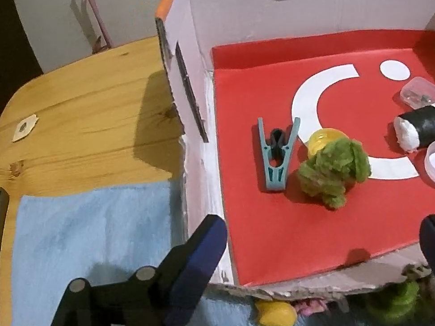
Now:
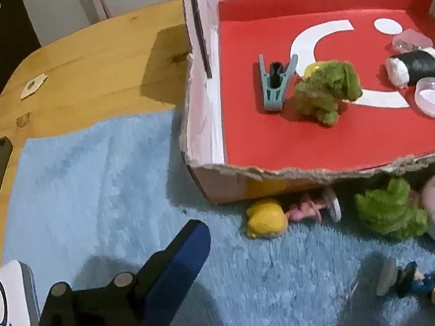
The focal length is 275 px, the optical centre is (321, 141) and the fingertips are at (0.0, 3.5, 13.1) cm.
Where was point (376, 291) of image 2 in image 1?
out of view
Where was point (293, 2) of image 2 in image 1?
[294, 47]
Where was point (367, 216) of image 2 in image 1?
[375, 311]
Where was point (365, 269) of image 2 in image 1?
out of view
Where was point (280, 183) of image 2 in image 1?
[289, 299]
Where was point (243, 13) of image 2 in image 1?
[239, 60]
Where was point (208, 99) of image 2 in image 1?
[205, 173]
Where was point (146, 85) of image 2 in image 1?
[139, 146]
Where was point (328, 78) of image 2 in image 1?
[336, 164]
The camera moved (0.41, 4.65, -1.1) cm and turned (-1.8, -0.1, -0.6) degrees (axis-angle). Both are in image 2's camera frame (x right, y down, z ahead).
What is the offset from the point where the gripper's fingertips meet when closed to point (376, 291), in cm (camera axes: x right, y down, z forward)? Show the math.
In image 1: out of view, so can't triangulate
Estimated depth ≈ 12.3 cm
Right of the camera ≈ 2.8 cm
Down from the camera ≈ 7.6 cm
Offset = (right, down, depth) - fingertips = (2.8, 7.6, 12.3) - (0.0, 3.5, 13.1) = (2.8, 4.1, -0.8) cm
Between the fingers? no
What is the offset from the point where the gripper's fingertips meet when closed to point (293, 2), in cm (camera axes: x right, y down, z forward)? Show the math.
In image 1: (294, 47)
Lens distortion: too large to triangulate
Estimated depth ≈ 26.3 cm
Right of the camera ≈ -3.0 cm
Down from the camera ≈ -14.7 cm
Offset = (right, down, depth) - fingertips = (-3.0, -14.7, 26.3) - (0.0, 3.5, 13.1) = (-3.0, -18.2, 13.2) cm
Between the fingers? no
